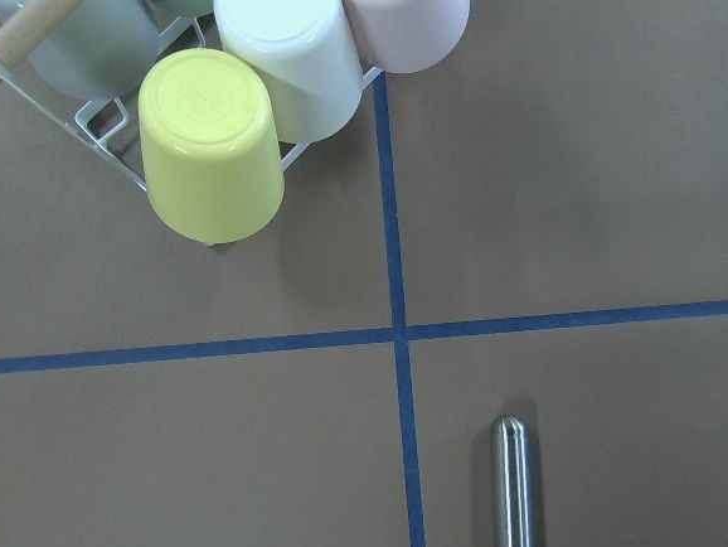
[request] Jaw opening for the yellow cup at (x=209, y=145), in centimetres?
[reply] 6.2
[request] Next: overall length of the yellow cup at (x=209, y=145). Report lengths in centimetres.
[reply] 9.7
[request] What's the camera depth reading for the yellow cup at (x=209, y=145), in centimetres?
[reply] 25.7
